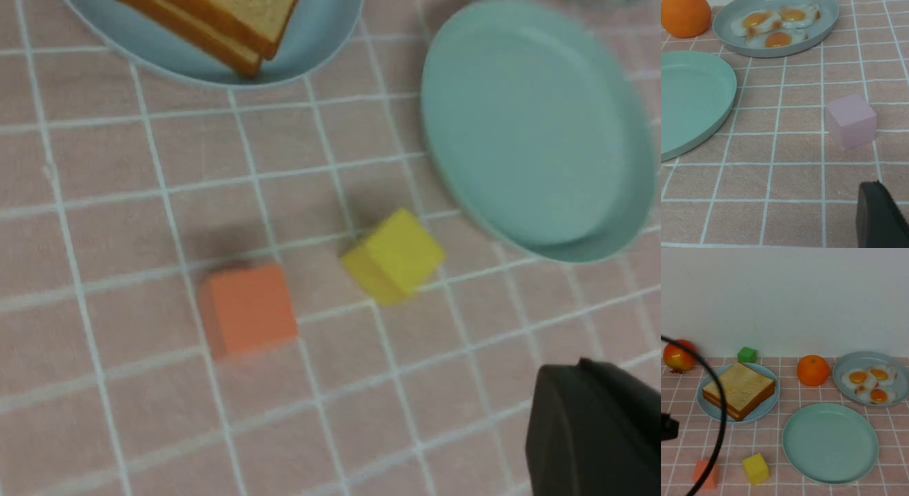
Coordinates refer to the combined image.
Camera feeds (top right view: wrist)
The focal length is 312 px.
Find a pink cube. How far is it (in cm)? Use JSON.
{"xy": [850, 120], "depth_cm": 27.1}
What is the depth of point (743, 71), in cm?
40.7
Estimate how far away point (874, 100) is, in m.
0.335
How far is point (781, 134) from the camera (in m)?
0.317
